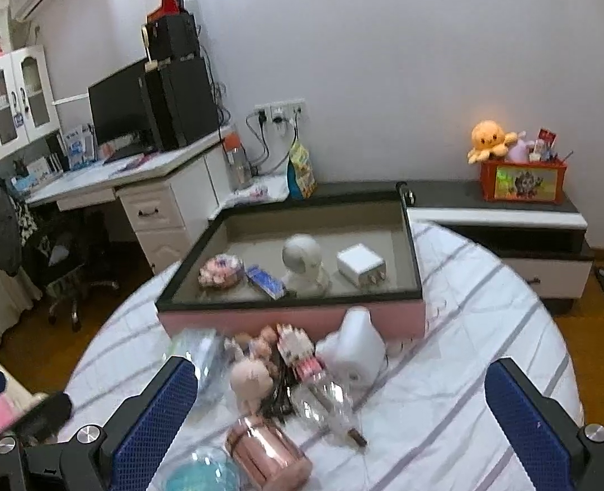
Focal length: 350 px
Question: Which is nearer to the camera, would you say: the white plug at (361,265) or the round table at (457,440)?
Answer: The round table

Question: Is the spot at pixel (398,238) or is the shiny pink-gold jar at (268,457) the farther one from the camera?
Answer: The spot at pixel (398,238)

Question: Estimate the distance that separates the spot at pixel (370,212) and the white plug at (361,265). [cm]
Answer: 13.6 cm

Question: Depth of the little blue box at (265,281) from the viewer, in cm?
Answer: 41.0 cm

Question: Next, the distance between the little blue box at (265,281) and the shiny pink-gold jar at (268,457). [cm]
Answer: 23.3 cm

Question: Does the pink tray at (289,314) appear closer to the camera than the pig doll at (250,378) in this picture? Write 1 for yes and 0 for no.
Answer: 0

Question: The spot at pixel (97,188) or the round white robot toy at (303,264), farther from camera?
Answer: The spot at pixel (97,188)

